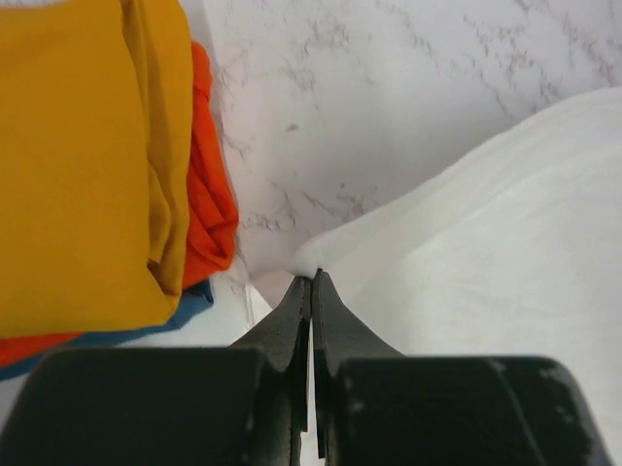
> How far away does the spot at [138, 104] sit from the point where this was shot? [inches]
around 8 in
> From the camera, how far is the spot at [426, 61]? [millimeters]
around 319 mm
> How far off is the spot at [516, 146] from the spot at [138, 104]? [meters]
around 0.28 m
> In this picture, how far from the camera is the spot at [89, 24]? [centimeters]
around 21 cm
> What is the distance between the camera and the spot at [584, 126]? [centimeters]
around 32 cm
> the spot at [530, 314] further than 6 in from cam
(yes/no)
yes
